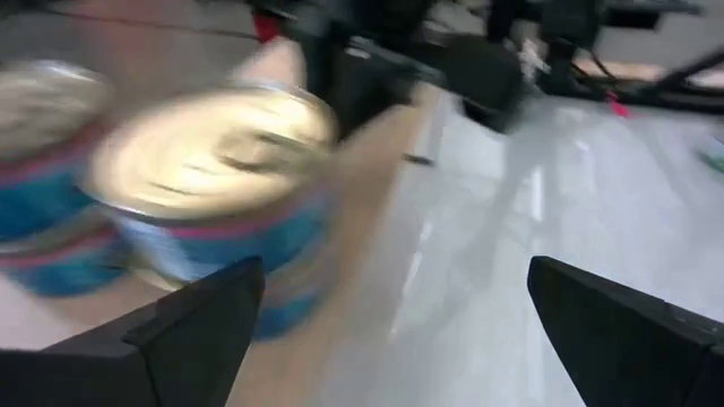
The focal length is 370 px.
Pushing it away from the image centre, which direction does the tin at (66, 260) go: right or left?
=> Left.
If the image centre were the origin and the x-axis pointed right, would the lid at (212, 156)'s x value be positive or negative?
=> Negative.
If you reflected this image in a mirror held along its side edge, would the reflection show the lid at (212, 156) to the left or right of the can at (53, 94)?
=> Left.
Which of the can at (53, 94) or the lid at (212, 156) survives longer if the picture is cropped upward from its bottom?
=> The can.
